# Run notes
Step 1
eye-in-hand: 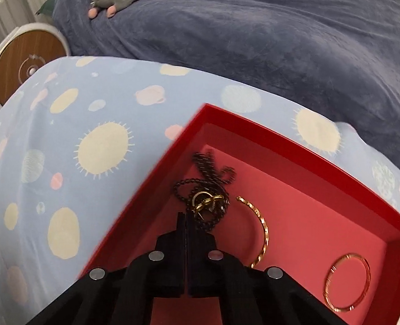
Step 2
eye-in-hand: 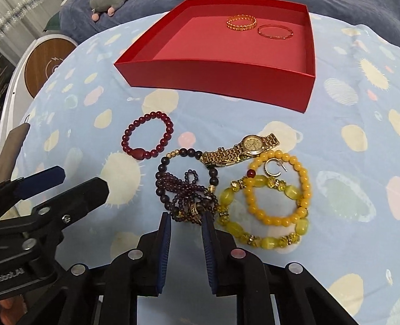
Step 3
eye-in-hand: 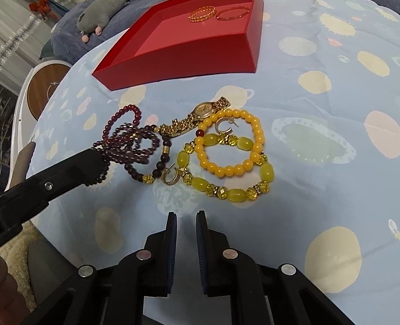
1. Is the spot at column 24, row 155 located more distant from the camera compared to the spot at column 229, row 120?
yes
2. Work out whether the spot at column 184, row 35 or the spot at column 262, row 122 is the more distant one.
The spot at column 184, row 35, it's more distant.
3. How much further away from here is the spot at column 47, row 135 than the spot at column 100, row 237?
Roughly 0.192 m.
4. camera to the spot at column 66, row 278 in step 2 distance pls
I'd say 0.051 m.
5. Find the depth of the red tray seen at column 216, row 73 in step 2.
Its depth is about 0.176 m.
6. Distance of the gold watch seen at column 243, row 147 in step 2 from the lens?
Somewhere near 0.167 m.
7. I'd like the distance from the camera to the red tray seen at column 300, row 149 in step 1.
Maybe 0.118 m.
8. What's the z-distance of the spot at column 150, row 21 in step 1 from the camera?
Roughly 0.543 m from the viewpoint.
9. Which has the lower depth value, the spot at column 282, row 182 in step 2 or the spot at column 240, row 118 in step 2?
That's the spot at column 282, row 182 in step 2.
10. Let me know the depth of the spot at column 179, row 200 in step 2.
Somewhere near 0.162 m.
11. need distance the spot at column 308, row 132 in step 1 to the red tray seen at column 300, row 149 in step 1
Close to 0.082 m.
